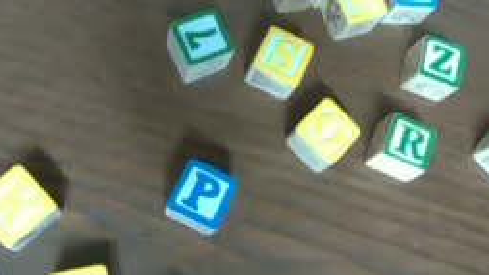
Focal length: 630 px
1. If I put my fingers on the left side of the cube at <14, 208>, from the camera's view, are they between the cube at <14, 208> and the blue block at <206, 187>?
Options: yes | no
no
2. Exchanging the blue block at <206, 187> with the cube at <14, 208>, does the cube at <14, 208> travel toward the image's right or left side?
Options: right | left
right
